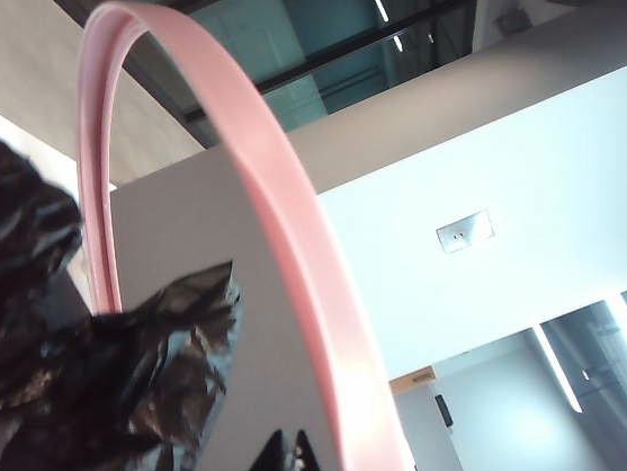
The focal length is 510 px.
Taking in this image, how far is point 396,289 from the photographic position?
2.14 meters

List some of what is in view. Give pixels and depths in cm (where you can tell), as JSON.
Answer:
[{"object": "black garbage bag", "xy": [70, 357], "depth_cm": 18.5}, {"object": "ring lid", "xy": [295, 256]}]

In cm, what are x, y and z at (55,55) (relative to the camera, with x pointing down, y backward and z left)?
(-91.2, -266.0, 130.7)

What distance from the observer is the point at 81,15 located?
3036mm

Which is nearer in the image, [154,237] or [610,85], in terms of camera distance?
[154,237]

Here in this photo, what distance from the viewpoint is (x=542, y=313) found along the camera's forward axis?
225.0 centimetres

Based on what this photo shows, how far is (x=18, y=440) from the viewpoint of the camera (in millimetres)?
166

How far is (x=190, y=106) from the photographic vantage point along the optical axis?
4.13 meters

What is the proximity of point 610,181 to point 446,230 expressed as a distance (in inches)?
26.93

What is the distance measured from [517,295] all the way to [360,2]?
105.20 inches

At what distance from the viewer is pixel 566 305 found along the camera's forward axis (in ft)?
7.36

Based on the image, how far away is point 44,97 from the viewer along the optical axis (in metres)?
2.41

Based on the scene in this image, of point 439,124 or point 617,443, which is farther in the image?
point 617,443

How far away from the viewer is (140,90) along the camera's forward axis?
3.70 m

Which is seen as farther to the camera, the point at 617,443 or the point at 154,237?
the point at 617,443

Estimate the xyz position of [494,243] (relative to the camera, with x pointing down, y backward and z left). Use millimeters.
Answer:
(35, -2097, -752)

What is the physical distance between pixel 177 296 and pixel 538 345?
6.31 meters

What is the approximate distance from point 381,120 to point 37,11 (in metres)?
1.85
